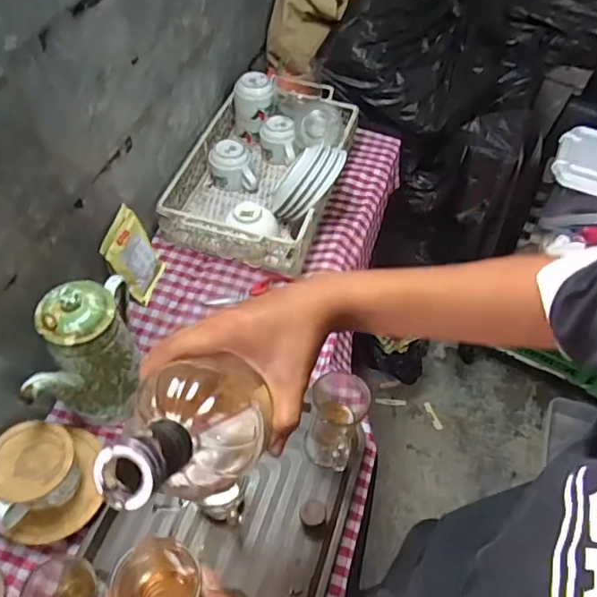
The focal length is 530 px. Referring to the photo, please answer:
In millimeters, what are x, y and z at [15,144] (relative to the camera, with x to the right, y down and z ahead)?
(-305, -164, 574)

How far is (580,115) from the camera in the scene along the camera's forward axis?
1541 mm

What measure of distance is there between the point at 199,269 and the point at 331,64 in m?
0.52

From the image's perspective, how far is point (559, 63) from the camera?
1533 mm

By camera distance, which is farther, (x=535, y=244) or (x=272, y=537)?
(x=535, y=244)

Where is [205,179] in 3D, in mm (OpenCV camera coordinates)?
(-177, -222, 1018)

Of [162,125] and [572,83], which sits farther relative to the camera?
[572,83]

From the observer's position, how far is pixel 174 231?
2.953 ft

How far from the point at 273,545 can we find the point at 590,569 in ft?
1.58

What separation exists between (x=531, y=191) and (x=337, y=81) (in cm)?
57.1

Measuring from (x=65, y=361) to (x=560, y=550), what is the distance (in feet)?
1.86

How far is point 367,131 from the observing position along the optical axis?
1.16m

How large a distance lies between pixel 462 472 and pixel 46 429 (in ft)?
3.72

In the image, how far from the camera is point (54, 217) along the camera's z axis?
2.154ft

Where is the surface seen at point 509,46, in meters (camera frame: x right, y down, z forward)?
(0.548, -0.653, 1.472)

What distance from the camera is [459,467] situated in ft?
4.69

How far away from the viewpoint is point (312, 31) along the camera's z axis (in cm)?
118.1

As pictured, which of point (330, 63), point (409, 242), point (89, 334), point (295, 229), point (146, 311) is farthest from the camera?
point (409, 242)

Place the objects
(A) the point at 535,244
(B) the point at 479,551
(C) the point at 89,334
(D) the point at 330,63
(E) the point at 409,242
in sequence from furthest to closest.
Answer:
(A) the point at 535,244, (E) the point at 409,242, (D) the point at 330,63, (C) the point at 89,334, (B) the point at 479,551

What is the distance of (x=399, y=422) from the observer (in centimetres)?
155.0

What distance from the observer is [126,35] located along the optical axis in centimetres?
71.0

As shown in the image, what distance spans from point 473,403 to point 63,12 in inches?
55.61

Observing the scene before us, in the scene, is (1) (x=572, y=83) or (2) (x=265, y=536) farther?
(1) (x=572, y=83)
